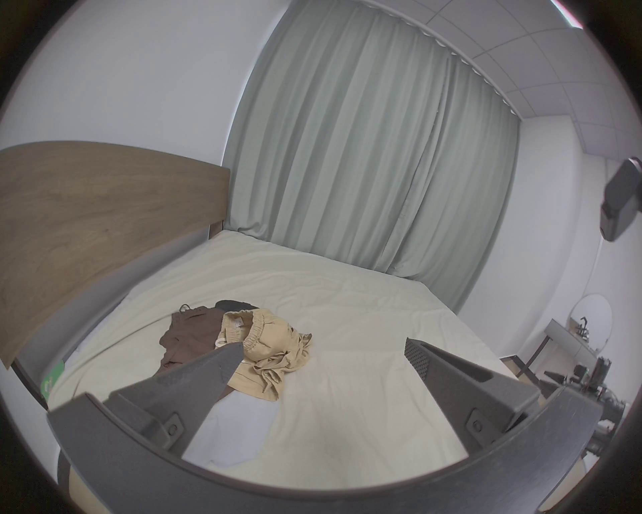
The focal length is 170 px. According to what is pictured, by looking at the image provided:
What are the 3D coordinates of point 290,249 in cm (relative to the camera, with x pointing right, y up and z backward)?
(-23.8, 6.0, -135.9)

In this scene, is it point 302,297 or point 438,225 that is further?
point 438,225

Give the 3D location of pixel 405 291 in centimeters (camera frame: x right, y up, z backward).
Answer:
(67.8, -27.4, -129.4)

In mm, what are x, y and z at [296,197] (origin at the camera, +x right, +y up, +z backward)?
(-193, 469, -1307)

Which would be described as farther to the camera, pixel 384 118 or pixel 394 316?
pixel 384 118

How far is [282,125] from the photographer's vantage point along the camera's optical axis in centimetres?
104.3

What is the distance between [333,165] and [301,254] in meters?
0.72

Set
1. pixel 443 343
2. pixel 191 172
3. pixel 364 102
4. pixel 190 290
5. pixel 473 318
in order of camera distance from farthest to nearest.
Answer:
pixel 473 318 > pixel 364 102 > pixel 443 343 > pixel 191 172 > pixel 190 290

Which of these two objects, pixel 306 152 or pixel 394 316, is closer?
pixel 394 316

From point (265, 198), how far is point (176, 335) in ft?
3.67

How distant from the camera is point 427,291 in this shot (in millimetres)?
1474

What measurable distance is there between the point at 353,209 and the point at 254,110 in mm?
1068

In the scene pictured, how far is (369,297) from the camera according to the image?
101.5cm

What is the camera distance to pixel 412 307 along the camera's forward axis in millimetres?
1068

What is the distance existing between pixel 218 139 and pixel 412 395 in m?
1.67

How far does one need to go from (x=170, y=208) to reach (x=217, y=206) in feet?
1.67

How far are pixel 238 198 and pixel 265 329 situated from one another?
111.3 centimetres

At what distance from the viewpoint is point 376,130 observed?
1.13 metres

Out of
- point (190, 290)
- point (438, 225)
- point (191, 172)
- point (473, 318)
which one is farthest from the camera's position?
point (473, 318)

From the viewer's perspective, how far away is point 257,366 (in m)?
0.34

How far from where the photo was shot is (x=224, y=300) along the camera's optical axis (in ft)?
1.95

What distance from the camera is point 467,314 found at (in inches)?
65.25

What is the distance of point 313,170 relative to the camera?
1222 millimetres
